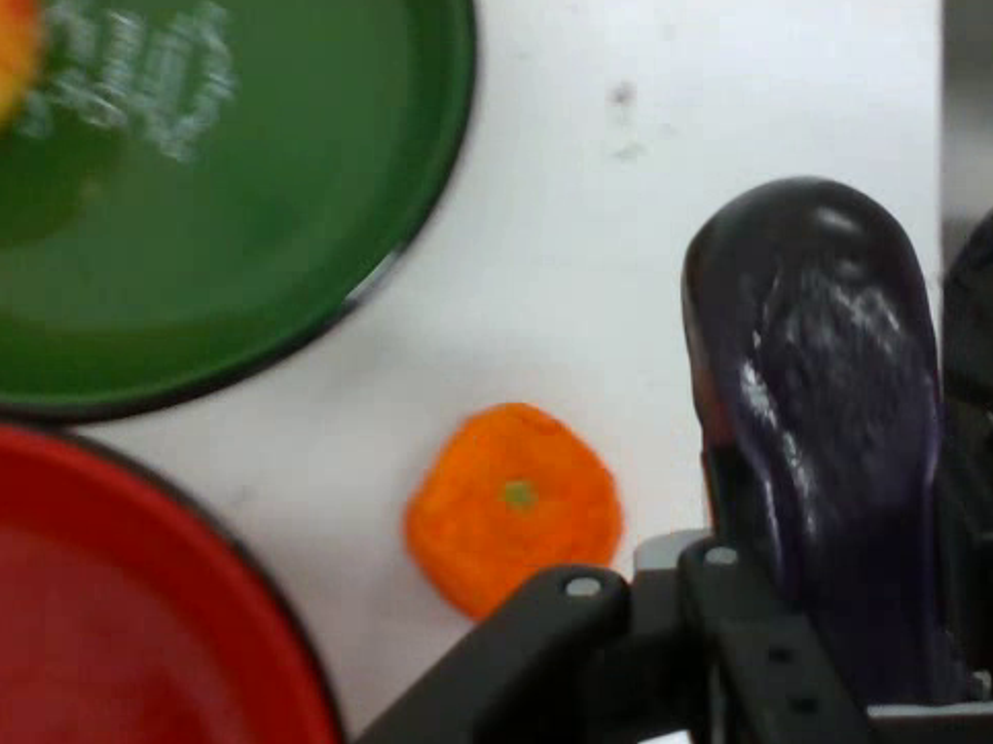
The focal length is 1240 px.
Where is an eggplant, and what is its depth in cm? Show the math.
Pixel: (827, 414)
Edge pixels: (707, 459), (939, 431)
Span in the image = √((939 - 707)² + (459 - 431)²) = 234 px
Physical span ≈ 3.5 cm
Distance = focal length · physical span / span in the image = 1240 · 3.5 / 234 = 18.5 cm
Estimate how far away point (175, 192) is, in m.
0.373
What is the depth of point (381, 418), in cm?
36.6
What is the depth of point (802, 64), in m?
0.409
